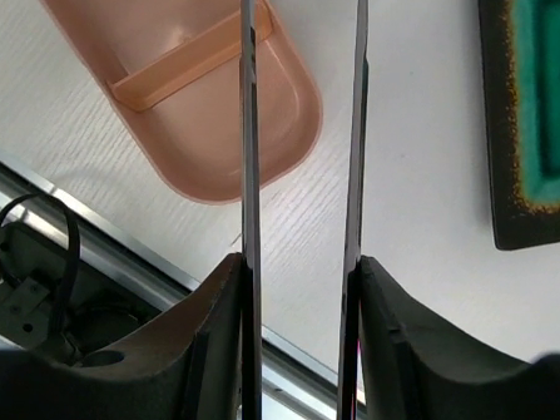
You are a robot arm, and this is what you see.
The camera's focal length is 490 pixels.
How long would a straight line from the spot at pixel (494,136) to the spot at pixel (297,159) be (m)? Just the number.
0.131
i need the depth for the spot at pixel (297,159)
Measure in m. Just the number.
0.284
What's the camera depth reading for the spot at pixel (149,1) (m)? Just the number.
0.290
